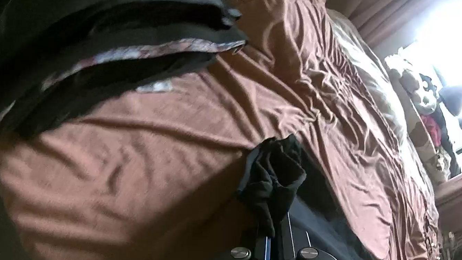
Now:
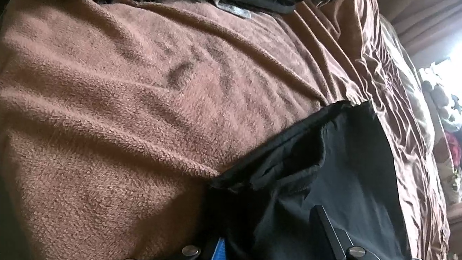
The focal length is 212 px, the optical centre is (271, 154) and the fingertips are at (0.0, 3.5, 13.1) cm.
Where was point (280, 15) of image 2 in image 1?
[205, 67]
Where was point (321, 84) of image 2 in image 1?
[245, 130]
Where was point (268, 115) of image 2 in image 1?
[187, 186]
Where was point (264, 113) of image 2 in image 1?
[183, 186]
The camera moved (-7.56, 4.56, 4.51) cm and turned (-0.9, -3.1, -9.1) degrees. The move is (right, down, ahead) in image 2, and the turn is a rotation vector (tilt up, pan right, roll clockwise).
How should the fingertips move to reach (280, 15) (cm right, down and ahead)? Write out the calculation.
Match in image 1: (205, 67)
Lens distortion: too large to triangulate
Depth ≈ 24.8 cm
Right of the camera ≈ 1.3 cm
Down from the camera ≈ -19.4 cm
From the fingertips = (right, down, depth) - fingertips = (1.3, -19.4, 24.8) - (0.0, 3.5, 13.1) = (1.3, -22.9, 11.7) cm
Between the fingers? no
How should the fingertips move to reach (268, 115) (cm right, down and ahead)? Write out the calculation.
Match in image 1: (187, 186)
Lens distortion: too large to triangulate
Depth ≈ 16.1 cm
Right of the camera = (x - centre x) * depth / focal length = (268 - 271) * 16.1 / 212 = -0.2 cm
Down from the camera = (y - centre y) * depth / focal length = (115 - 154) * 16.1 / 212 = -3.0 cm
From the fingertips = (right, down, depth) - fingertips = (-0.2, -3.0, 16.1) - (0.0, 3.5, 13.1) = (-0.2, -6.5, 3.0) cm
Between the fingers? no
